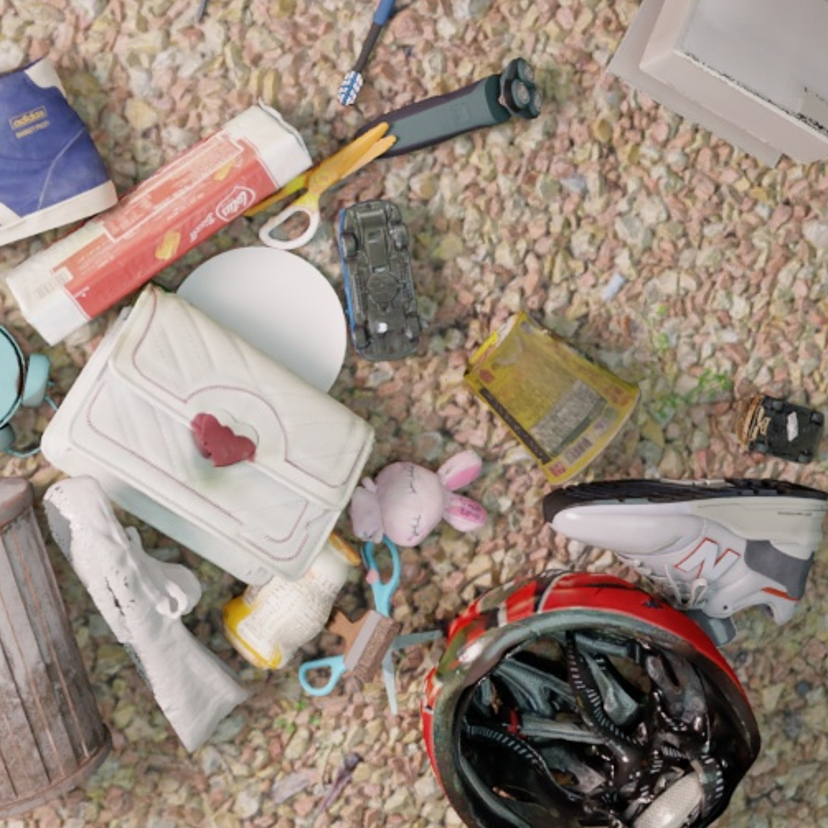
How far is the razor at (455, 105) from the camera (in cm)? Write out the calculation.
Opposite edges: (384, 151), (538, 86)
Actual size parallel to the image plane: about 12.3 cm
Size in pixels = sqrt((538 - 384)^2 + (151 - 86)^2) = 167 px
Focal length: about 1510 px
Distance from the camera = focal length * actual size / size in pixels = 1510 * 12.3 / 167 = 111.2 cm
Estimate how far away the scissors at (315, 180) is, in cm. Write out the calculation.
Opposite edges: (258, 234), (397, 138)
Actual size parallel to the image plane: about 12.3 cm
Size in pixels = sqrt((397 - 258)^2 + (234 - 138)^2) = 169 px
Distance from the camera = focal length * actual size / size in pixels = 1510 * 12.3 / 169 = 109.9 cm
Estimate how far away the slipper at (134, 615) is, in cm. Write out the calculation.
Opposite edges: (67, 478), (221, 722)
Actual size parallel to the image plane: about 19.9 cm
Size in pixels = sqrt((221 - 67)^2 + (722 - 478)^2) = 289 px
Distance from the camera = focal length * actual size / size in pixels = 1510 * 19.9 / 289 = 104.0 cm
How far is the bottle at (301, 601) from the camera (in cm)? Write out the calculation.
Opposite edges: (233, 645), (359, 559)
Actual size parallel to the image plane: about 11.2 cm
Size in pixels = sqrt((359 - 233)^2 + (645 - 559)^2) = 153 px
Distance from the camera = focal length * actual size / size in pixels = 1510 * 11.2 / 153 = 110.5 cm
